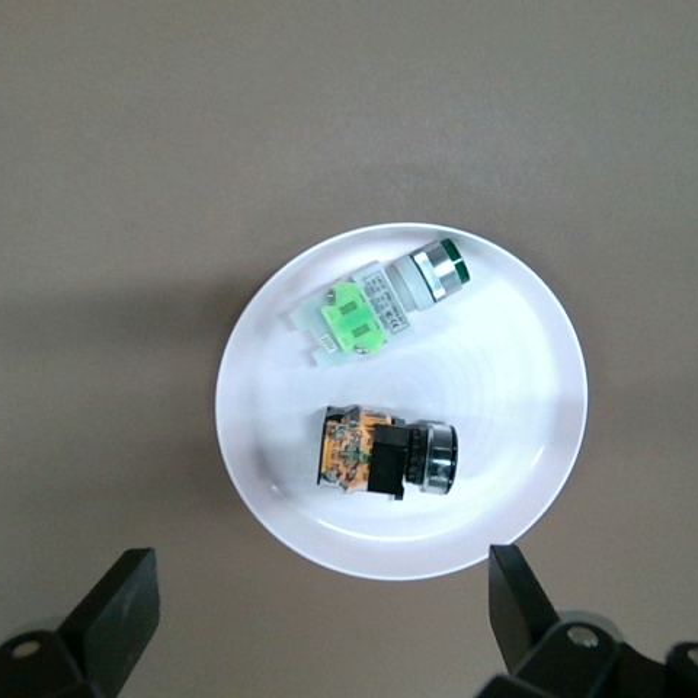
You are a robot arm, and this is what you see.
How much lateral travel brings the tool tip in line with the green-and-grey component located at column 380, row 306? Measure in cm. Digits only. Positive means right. 2.1
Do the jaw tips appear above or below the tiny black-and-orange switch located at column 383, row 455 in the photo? below
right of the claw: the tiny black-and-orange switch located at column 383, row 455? yes
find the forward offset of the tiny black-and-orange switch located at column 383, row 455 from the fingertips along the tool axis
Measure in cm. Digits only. 10.9
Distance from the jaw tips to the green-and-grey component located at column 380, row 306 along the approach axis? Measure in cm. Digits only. 10.1
